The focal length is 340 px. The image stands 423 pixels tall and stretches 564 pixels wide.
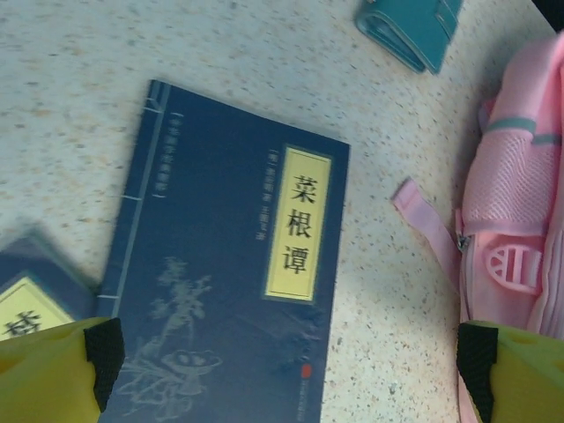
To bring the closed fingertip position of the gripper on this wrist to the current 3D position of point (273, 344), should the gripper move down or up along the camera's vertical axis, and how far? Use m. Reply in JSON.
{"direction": "down", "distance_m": 0.042}

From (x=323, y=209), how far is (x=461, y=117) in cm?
18.0

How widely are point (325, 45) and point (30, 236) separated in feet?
0.71

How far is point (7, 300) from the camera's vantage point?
5.99 inches

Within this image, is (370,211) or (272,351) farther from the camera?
(370,211)

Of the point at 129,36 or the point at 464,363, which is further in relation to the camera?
the point at 129,36

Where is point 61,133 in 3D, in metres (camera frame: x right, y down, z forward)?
(-0.112, -0.039, 0.173)

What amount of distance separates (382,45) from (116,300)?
0.830ft

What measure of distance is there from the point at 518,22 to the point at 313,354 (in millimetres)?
391

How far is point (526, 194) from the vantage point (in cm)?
25.5

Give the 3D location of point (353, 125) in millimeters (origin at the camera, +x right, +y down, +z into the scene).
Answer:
(53, -63, 253)

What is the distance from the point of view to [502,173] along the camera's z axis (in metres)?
0.25

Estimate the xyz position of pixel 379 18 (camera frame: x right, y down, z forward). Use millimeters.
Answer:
(71, -140, 248)

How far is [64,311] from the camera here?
160mm

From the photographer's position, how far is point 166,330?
17.3 cm

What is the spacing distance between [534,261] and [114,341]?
27.1 centimetres

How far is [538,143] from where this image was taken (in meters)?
0.26

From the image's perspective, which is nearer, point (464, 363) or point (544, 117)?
point (464, 363)

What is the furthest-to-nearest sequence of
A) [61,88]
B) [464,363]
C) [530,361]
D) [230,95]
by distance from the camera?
[230,95], [61,88], [464,363], [530,361]

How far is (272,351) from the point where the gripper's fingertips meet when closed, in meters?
0.11

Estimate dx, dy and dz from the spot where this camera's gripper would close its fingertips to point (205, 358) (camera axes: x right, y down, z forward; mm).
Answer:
(-41, 43, 87)

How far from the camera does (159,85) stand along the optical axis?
7.35 inches

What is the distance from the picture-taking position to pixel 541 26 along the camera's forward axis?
14.60 inches

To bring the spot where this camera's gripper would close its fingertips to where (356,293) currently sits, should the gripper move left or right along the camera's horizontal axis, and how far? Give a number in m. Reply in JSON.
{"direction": "right", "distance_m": 0.052}

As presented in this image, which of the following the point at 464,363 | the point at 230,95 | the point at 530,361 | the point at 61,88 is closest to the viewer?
the point at 530,361

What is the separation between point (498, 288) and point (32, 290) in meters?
0.29

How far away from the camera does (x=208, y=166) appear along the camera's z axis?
193mm
